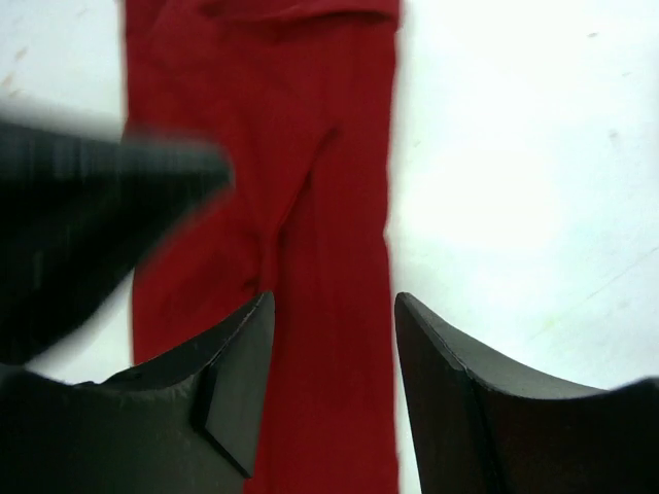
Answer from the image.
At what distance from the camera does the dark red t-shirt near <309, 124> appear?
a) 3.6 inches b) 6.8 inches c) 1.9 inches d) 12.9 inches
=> d
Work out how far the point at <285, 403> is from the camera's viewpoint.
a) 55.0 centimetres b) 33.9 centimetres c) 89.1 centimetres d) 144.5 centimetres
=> b
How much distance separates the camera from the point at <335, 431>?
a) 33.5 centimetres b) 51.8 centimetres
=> a
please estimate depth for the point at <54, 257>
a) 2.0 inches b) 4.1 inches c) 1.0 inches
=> b
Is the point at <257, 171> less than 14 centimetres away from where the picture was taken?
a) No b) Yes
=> a
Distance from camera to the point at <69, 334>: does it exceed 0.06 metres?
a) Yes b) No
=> a
